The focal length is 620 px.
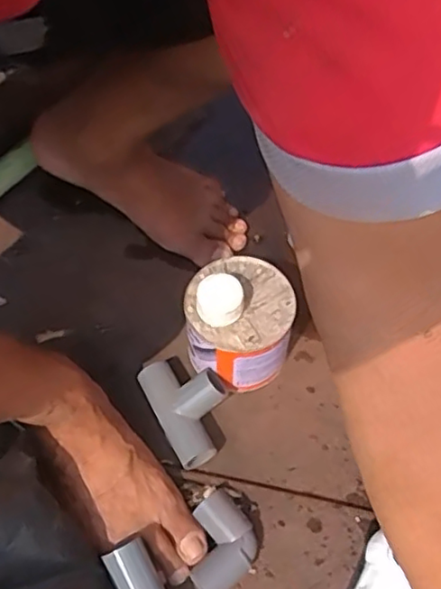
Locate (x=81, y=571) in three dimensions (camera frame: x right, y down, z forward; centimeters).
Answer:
(-10.6, 21.1, 46.7)

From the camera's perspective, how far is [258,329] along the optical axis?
1.805 ft

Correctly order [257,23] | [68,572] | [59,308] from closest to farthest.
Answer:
[257,23]
[68,572]
[59,308]

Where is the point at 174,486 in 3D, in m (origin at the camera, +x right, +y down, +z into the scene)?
(-0.041, 0.169, 0.543)

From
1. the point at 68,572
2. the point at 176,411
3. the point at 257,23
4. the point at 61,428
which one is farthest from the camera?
the point at 176,411

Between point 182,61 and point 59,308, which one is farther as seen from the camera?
point 59,308

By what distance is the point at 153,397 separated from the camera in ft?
1.914

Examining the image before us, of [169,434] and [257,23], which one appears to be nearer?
[257,23]

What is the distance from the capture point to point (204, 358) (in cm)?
58.1

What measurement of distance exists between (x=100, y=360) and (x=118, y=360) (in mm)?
18

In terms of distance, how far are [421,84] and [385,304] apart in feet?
0.273

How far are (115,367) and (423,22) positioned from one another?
494 mm

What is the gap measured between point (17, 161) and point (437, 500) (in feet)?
2.033

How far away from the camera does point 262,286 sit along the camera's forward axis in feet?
1.889

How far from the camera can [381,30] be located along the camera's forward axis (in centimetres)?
18.4

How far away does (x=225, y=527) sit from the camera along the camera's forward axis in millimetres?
520

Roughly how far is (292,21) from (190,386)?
0.413 meters

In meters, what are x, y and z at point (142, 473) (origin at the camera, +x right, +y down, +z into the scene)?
(-0.067, 0.152, 0.523)

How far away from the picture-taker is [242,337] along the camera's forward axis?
1.792 ft

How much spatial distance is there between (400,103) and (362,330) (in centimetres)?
9.5

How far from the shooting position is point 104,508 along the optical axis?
514 mm

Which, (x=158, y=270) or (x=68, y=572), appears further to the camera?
(x=158, y=270)

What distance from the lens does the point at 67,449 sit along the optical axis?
51.6 cm
